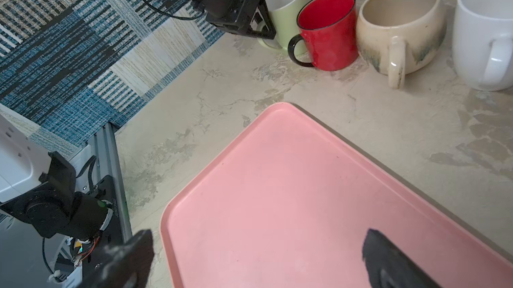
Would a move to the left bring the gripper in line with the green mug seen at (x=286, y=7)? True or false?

false

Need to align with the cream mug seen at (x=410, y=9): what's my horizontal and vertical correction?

right: 208mm, up: 69mm

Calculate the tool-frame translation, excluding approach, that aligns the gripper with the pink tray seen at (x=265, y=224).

right: 11mm, down: 154mm

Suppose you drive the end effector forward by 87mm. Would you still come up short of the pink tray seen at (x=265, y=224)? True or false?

true

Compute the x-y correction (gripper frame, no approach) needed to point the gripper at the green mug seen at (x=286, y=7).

right: 50mm, up: 67mm

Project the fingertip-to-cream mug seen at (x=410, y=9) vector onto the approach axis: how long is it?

271mm

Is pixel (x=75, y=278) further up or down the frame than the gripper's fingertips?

down

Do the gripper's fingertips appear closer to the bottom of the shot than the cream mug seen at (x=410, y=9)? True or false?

true

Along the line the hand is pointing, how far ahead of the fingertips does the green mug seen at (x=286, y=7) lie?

345mm

